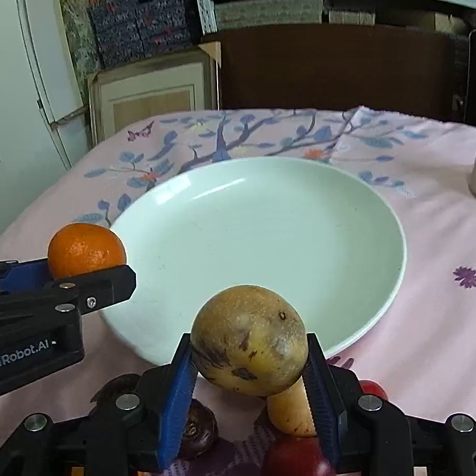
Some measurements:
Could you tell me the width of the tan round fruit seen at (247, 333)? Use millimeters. 39 millimeters
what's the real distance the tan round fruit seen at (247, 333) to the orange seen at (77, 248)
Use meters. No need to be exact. 0.10 meters
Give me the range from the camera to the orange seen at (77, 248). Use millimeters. 143 millimeters
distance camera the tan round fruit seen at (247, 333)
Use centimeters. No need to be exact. 10 centimeters
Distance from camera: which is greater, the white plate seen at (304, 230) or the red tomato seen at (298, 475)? The white plate
